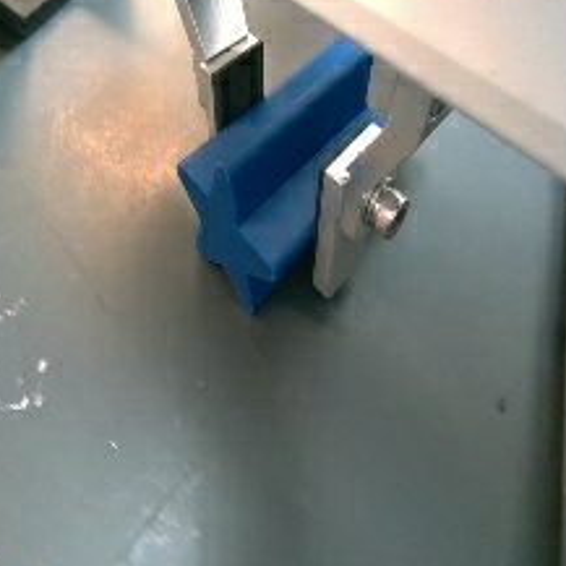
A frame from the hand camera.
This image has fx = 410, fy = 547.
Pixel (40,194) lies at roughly 15.3 centimeters from the camera.
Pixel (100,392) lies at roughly 12.2 centimeters from the camera.
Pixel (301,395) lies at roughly 12.9 centimeters from the camera.
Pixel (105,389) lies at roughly 12.3 centimeters from the camera.
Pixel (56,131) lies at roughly 16.8 centimeters from the camera.
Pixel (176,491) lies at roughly 11.3 centimeters from the camera.
